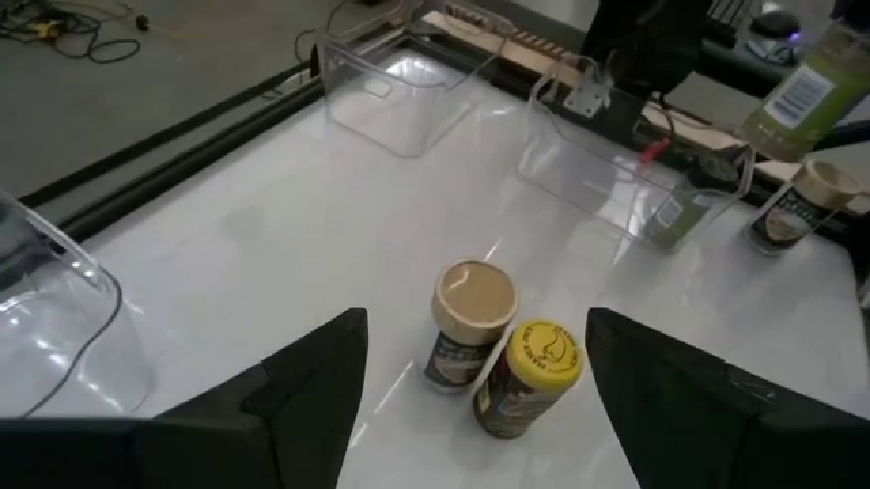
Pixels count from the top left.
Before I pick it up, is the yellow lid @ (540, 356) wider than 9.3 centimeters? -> No.
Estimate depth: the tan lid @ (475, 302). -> Roughly 29.5 centimeters.
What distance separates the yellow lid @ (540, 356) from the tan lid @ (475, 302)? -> Roughly 5.4 centimeters.
